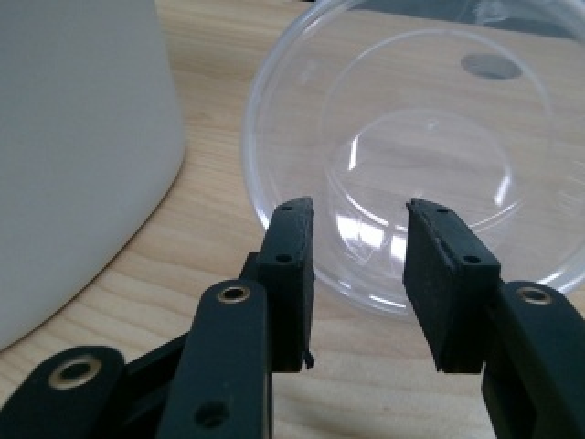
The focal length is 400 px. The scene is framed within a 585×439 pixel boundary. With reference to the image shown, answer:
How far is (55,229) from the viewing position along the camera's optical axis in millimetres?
153

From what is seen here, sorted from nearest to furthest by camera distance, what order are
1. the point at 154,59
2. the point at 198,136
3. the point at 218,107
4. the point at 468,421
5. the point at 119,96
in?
the point at 468,421 → the point at 119,96 → the point at 154,59 → the point at 198,136 → the point at 218,107

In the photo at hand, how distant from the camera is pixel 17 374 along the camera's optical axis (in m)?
0.15

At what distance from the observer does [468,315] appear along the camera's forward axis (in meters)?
0.07

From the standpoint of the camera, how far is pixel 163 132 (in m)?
0.20

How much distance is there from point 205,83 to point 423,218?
252 millimetres

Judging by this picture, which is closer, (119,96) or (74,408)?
(74,408)

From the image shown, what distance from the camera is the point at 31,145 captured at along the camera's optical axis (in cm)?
13.5

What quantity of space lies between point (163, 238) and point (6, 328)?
67 mm

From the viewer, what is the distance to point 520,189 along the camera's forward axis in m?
0.20

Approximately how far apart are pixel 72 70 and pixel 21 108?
2.2 cm

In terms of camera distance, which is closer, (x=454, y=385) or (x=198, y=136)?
(x=454, y=385)

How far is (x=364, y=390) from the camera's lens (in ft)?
0.46

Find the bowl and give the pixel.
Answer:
[490,138]

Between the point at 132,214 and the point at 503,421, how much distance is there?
168mm

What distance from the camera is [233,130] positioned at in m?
0.26

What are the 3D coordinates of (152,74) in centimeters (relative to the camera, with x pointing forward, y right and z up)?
(18.6, -6.3, 6.6)

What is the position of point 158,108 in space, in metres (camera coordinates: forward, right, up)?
(0.193, -0.063, 0.052)
